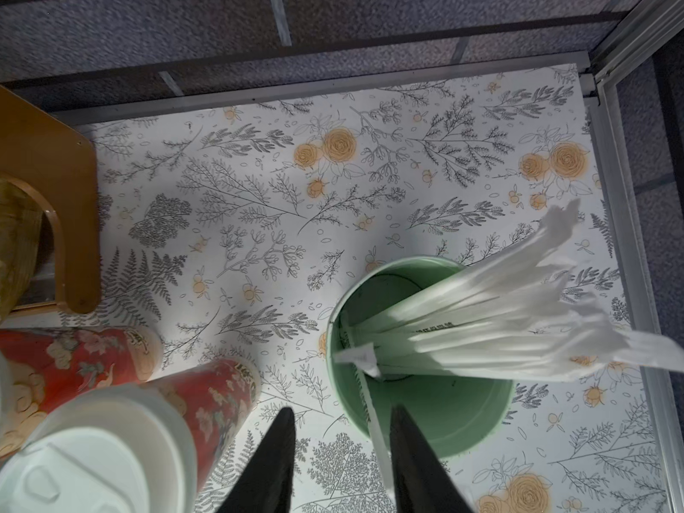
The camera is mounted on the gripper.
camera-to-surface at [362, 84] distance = 35.4cm
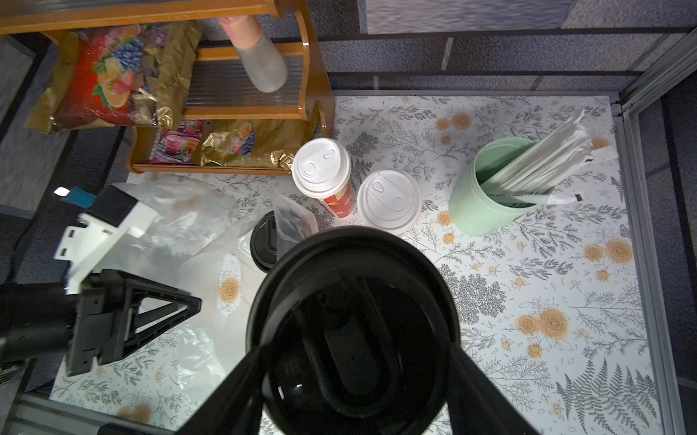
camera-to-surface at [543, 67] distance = 50.7cm
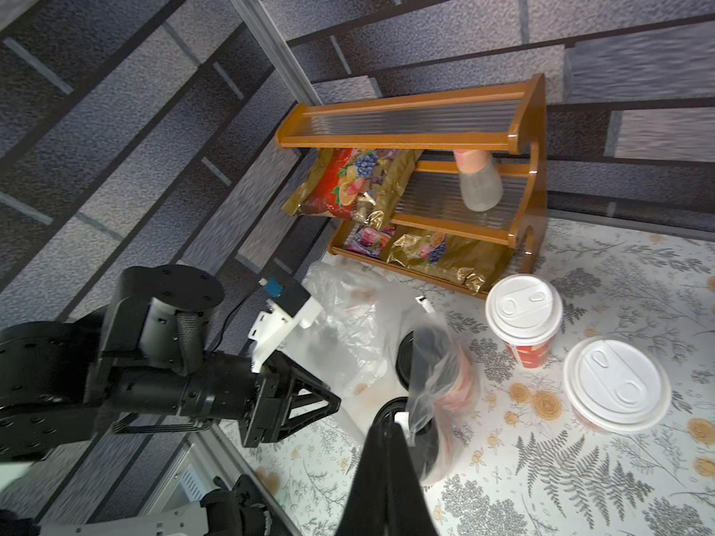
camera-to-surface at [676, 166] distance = 41.4cm
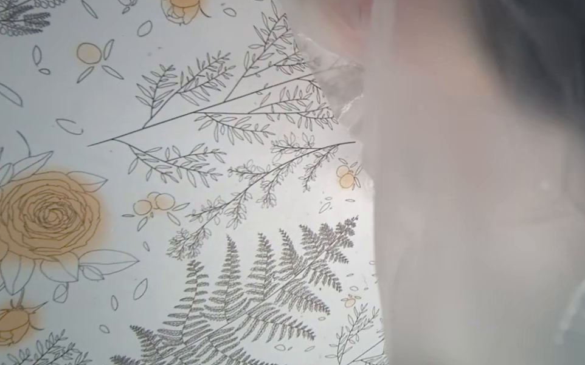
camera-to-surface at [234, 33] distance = 22.9cm
